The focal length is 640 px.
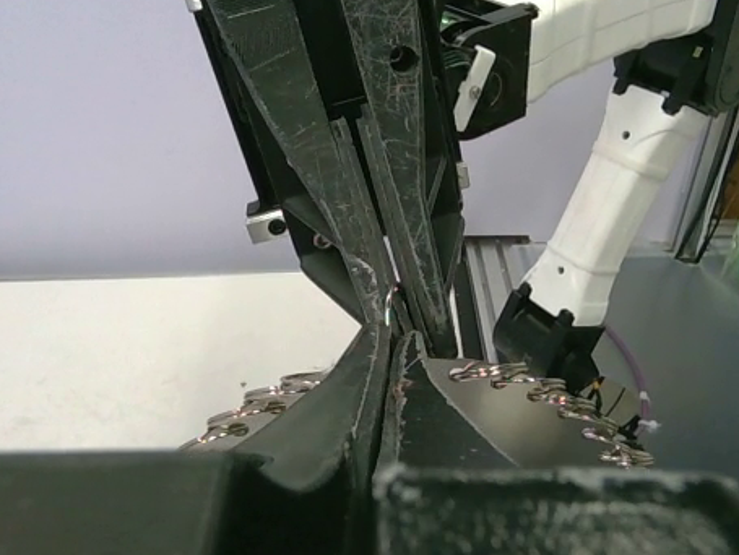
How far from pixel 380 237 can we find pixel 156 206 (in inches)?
28.92

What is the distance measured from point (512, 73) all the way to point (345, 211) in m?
0.187

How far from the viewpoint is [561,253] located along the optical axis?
1.700 feet

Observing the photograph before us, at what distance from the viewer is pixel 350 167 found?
0.174 meters

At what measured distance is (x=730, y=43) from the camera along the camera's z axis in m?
0.402

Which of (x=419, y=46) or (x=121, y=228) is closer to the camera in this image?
(x=419, y=46)

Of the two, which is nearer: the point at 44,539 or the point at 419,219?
the point at 44,539

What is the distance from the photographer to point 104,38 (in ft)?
2.351

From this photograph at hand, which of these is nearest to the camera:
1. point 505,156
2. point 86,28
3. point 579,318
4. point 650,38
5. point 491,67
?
point 491,67

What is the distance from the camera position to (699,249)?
81.9cm

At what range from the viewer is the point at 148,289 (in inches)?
32.38

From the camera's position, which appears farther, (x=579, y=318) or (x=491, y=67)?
(x=579, y=318)

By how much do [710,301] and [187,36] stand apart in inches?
27.17

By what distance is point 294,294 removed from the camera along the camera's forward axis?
2.642ft

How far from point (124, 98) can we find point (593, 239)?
0.562m

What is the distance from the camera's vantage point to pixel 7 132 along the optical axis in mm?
789

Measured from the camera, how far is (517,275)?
0.816 meters

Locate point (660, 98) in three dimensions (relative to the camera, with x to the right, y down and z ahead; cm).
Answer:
(21.2, -13.1, 45.0)

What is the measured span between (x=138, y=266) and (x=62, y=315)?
5.54 inches

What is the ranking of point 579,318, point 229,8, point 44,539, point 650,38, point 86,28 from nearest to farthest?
1. point 44,539
2. point 229,8
3. point 650,38
4. point 579,318
5. point 86,28

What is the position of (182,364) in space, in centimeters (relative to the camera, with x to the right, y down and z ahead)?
(-20.4, 9.5, 71.8)

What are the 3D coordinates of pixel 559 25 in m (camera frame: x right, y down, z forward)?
(0.103, -0.137, 0.337)

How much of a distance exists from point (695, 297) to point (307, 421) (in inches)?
31.23
